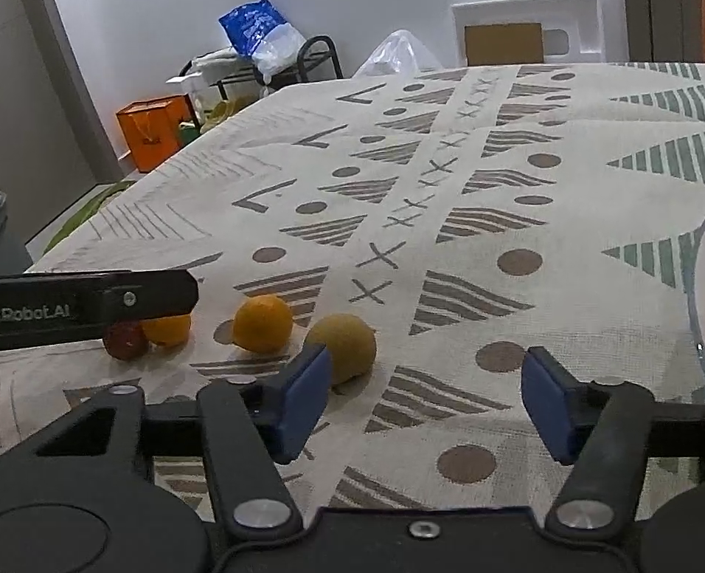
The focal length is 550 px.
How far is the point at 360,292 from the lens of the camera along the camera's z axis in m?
0.242

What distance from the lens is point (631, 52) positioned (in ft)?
4.402

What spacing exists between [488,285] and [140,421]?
0.546 ft

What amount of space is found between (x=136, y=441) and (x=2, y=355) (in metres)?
0.286

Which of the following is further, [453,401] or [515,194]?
[515,194]

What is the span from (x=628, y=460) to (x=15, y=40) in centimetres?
291.1

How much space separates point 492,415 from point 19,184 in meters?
2.754

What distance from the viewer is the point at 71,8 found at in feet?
7.200

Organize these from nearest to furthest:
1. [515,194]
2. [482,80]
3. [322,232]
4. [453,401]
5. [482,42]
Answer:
1. [453,401]
2. [515,194]
3. [322,232]
4. [482,80]
5. [482,42]

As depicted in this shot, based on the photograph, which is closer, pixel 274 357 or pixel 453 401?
pixel 453 401

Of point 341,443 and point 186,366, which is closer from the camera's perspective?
point 341,443

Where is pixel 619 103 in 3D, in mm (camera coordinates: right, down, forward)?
(172, -117, 313)

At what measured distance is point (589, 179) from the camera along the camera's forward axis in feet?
0.850

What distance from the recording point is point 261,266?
0.274 meters

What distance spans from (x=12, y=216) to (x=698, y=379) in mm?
2791

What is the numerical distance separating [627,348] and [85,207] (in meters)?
2.756

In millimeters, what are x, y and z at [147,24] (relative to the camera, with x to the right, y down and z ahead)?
(-958, -1129, 2153)

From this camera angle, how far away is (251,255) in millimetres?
283

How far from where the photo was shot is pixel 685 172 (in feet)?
0.780

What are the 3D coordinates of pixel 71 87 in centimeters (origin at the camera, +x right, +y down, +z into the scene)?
(-140.9, -91.6, 232.9)

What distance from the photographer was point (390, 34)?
5.528ft

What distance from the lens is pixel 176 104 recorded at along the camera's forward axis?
7.324 ft

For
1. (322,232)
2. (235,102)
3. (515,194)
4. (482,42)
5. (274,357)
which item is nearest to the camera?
(274,357)
